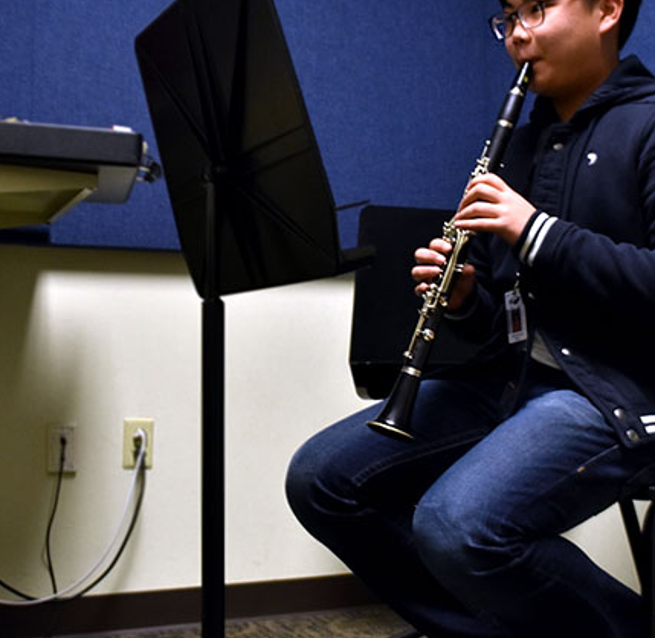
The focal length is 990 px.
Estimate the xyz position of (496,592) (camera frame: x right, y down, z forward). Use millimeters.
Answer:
(213, 344, 1221)

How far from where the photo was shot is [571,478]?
4.02 ft

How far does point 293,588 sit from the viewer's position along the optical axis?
2.22 meters

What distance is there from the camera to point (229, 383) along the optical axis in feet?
7.20

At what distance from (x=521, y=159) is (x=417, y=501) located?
1.83 ft

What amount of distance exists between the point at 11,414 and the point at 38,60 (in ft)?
2.39

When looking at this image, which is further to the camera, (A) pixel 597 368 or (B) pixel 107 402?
(B) pixel 107 402

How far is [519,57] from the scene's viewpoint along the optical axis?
4.71ft

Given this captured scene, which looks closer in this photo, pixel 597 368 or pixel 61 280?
pixel 597 368

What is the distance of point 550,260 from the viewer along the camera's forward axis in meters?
1.22

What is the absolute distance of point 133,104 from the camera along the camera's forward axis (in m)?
2.13

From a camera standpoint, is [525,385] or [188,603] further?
[188,603]

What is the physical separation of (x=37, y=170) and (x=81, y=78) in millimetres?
615

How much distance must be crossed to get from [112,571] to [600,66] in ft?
4.60

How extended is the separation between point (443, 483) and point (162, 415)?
39.9 inches

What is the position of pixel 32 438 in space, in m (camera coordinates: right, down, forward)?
(-0.60, 0.25, 2.05)

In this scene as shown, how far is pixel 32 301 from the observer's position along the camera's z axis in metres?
2.05

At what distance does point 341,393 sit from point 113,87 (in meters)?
0.84

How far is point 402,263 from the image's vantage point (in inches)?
76.5

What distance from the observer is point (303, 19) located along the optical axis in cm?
229

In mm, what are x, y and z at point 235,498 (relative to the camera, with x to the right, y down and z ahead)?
(-203, 399, 2194)
